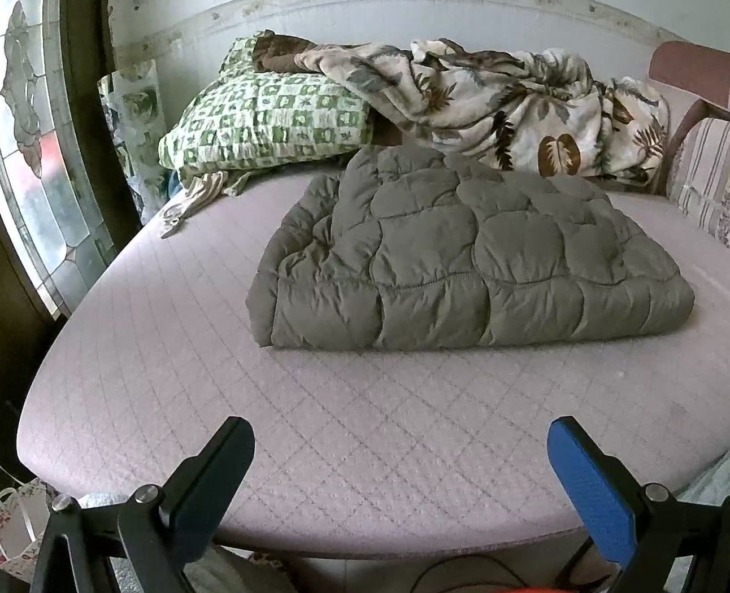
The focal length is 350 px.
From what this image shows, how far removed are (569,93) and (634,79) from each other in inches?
11.65

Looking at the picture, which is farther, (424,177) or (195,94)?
(195,94)

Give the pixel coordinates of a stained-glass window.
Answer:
(33, 147)

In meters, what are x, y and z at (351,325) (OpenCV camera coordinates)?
(-0.012, 0.025, 0.309)

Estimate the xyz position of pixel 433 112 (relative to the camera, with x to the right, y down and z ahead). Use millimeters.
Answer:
(145, -425, 708)

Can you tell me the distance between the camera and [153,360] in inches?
14.31

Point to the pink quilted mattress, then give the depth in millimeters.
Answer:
(343, 440), 275 millimeters

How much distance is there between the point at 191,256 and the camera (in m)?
0.560

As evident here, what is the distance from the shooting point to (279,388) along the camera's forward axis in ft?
1.059

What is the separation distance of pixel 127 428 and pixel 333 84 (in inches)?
28.70

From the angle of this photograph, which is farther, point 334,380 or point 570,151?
point 570,151

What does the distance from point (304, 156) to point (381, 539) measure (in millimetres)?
734

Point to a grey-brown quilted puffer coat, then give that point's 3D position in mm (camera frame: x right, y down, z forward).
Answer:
[468,260], at (92, -33, 303)

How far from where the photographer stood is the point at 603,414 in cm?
25.9

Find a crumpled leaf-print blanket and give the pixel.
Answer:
[513, 101]

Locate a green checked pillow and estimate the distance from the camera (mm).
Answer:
(264, 118), 675 mm

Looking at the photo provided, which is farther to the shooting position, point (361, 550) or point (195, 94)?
point (195, 94)

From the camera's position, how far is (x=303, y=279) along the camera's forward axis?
32.0cm

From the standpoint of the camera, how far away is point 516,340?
0.312 m

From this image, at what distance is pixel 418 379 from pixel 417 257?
0.113m

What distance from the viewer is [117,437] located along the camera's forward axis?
28.1 centimetres

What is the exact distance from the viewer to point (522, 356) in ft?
1.072
